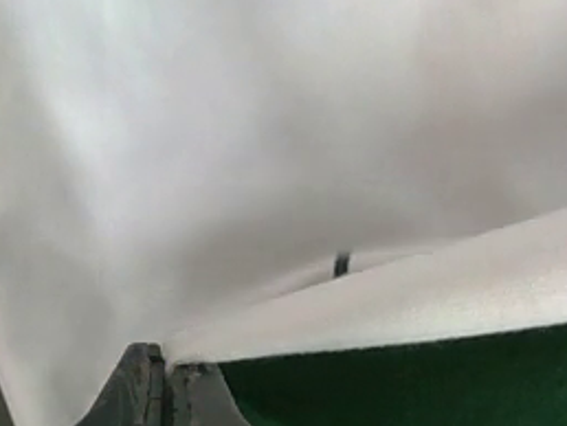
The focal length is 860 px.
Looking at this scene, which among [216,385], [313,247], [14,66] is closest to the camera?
[216,385]

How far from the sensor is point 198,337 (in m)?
0.136

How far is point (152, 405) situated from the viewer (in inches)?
4.35

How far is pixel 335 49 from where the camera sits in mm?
168

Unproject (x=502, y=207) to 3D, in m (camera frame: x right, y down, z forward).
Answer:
(0.042, -0.001, 0.175)

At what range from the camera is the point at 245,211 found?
0.172m

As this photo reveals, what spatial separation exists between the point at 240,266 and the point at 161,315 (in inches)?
0.73

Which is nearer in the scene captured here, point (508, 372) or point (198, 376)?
point (198, 376)

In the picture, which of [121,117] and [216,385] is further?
[121,117]

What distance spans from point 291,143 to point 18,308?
2.48 inches

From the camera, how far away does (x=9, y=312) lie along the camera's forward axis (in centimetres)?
16.5

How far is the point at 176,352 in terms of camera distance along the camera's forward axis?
5.24 inches

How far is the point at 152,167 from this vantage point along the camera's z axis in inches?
6.62

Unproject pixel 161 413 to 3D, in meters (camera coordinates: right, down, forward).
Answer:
(-0.016, 0.026, 0.107)

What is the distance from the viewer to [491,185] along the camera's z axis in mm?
174

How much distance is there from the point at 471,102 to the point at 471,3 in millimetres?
18

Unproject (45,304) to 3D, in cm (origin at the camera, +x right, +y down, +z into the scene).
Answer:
(-4.7, 1.8, 16.6)

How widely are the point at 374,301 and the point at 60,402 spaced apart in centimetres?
7.5

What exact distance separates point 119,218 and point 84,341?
0.026 m

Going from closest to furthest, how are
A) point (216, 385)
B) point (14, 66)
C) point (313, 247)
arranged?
point (216, 385)
point (14, 66)
point (313, 247)

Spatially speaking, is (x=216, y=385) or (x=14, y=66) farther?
(x=14, y=66)

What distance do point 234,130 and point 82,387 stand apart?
0.060m

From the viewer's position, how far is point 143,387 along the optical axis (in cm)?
11.8
